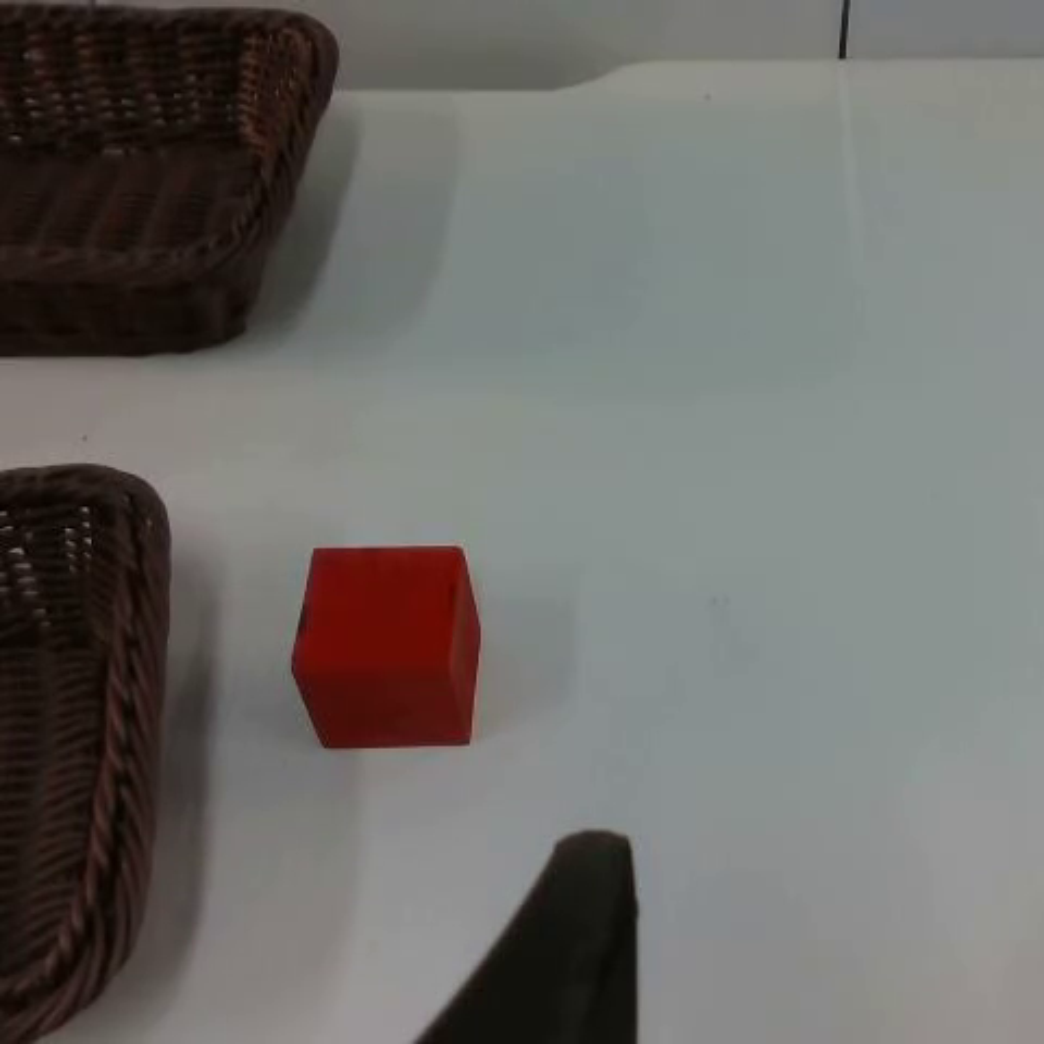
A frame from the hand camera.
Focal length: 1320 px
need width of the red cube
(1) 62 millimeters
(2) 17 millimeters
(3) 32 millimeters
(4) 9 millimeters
(1)
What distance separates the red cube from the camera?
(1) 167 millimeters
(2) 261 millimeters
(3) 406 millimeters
(3)
